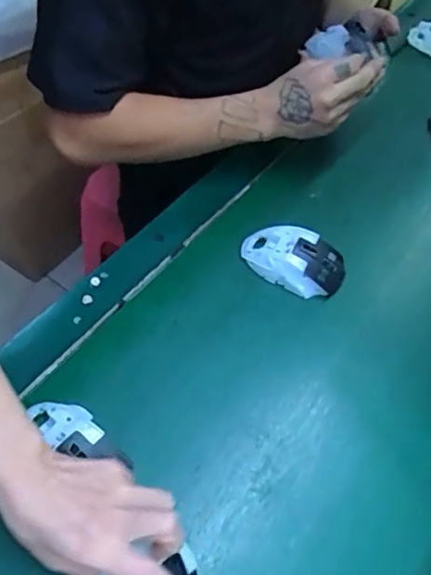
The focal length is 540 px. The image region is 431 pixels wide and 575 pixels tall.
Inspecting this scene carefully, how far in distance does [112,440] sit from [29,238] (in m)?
0.959

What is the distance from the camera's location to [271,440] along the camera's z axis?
1.646ft

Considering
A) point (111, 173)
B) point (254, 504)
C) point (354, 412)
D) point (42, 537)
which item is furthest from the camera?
point (111, 173)

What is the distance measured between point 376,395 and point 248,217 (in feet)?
0.860

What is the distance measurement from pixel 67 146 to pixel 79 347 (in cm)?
22.1

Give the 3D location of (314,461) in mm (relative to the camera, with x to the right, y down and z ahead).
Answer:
(92, 160, 494)

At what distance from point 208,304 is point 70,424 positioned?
0.194 metres

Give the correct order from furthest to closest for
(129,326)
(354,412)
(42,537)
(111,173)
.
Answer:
(111,173), (129,326), (354,412), (42,537)

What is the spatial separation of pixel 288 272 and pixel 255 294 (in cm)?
4.6

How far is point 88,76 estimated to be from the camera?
1.775 feet

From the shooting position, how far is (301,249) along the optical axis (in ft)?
1.930

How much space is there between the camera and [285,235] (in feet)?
1.989

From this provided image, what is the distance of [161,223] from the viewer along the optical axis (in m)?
0.647

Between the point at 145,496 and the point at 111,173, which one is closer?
the point at 145,496

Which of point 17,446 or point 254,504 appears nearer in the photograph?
point 17,446

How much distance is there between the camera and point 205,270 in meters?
0.615

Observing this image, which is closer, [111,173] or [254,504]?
[254,504]

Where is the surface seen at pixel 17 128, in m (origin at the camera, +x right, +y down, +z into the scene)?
(-0.423, -0.341, 1.180)

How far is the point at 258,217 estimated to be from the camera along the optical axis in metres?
0.663

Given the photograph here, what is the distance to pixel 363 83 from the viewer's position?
584 millimetres

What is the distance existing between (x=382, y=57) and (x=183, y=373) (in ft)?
1.340

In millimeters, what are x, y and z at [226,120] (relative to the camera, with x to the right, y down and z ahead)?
(13, -190, 612)

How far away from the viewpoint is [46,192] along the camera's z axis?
127.9 centimetres
